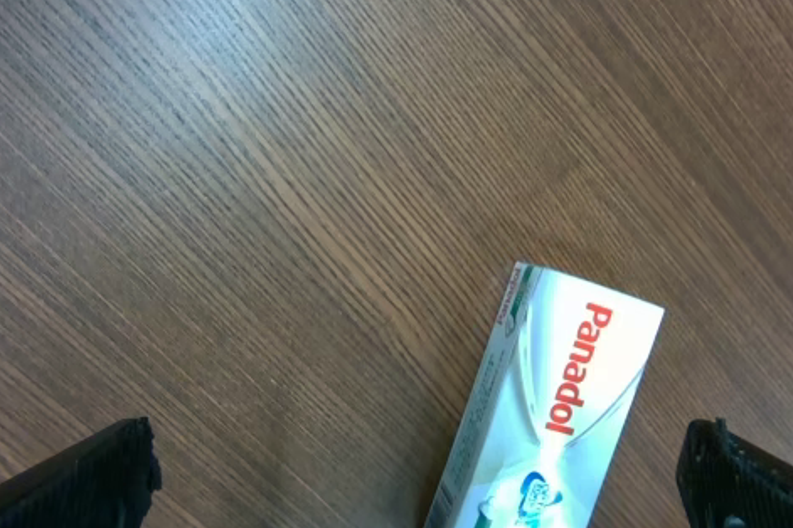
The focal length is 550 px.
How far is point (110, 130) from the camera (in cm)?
18.0
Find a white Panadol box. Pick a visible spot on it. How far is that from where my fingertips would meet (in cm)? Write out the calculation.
Where the fingertips would meet: pixel (415, 448), depth ≈ 9.5 cm
White Panadol box: pixel (574, 328), depth ≈ 19.0 cm
Ahead = object depth − fingertip depth = 19.0 − 9.5 = 9.5 cm
Right of the fingertips ≈ 5.4 cm
Down from the fingertips ≈ -0.8 cm
Straight-line distance = √(ahead² + right² + down²) = √(9.5² + 5.4² + (-0.8)²) = 11.0 cm
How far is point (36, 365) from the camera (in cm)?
18.2
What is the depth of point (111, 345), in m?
0.185
